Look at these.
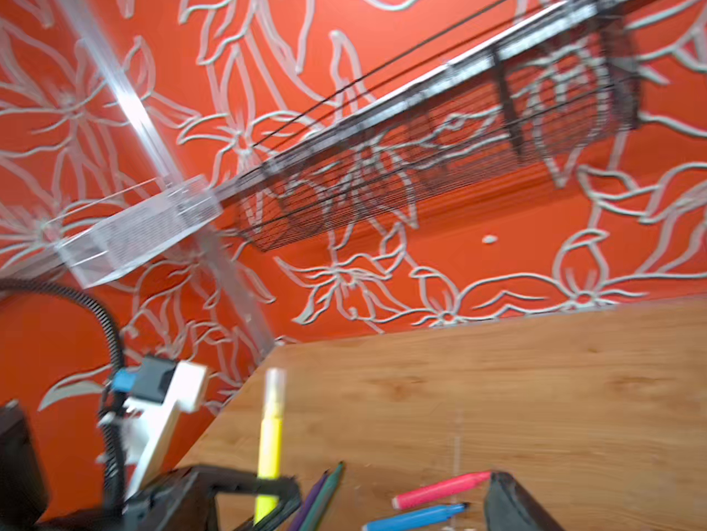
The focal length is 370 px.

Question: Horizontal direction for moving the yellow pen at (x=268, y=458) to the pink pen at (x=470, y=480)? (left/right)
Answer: right

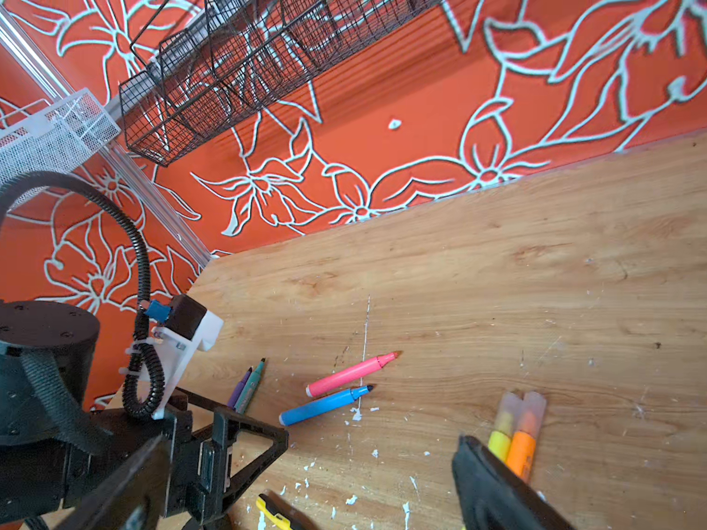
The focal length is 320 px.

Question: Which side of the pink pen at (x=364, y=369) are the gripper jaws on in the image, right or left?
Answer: left

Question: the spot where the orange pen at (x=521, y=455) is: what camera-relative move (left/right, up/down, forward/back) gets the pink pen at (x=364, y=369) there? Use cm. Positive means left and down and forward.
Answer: [-10.1, 2.6, -13.1]

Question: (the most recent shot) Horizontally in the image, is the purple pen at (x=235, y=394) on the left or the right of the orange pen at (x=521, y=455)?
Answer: left

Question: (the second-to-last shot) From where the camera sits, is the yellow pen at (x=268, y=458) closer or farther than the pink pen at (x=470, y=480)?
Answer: closer

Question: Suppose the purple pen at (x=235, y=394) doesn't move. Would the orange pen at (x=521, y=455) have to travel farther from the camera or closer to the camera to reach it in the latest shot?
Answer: farther

